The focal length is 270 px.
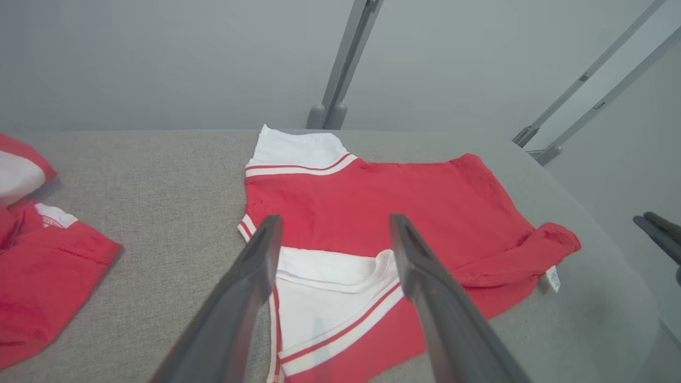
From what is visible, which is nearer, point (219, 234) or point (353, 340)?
point (353, 340)

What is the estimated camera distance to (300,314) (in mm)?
215

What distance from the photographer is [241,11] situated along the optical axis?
474 mm

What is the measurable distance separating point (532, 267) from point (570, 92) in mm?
1172

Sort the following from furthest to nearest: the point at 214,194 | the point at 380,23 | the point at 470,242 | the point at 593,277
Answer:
the point at 380,23 → the point at 593,277 → the point at 470,242 → the point at 214,194

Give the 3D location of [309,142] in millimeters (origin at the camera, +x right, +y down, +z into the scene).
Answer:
(-43, -69, 385)

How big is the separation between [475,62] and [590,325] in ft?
2.35

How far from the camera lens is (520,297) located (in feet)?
1.01

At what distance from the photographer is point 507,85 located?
92.7 cm

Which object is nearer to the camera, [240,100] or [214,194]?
[214,194]

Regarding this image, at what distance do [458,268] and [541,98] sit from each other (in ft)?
3.67

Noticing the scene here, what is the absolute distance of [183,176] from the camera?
0.947 feet

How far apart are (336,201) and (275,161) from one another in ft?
0.31

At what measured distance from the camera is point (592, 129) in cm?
107.7

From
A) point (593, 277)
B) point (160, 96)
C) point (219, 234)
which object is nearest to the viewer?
point (219, 234)

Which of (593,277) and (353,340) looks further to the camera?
(593,277)

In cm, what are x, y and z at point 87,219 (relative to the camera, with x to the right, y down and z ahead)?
(-22.0, 2.4, 22.6)

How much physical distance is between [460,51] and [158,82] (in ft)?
2.40

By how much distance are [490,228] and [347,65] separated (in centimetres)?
49.2

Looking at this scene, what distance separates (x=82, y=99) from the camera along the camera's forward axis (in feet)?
1.56

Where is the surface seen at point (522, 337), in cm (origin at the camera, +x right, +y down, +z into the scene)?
(20.4, 16.3, 28.6)

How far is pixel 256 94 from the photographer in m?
0.61

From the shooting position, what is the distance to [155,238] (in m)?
0.23
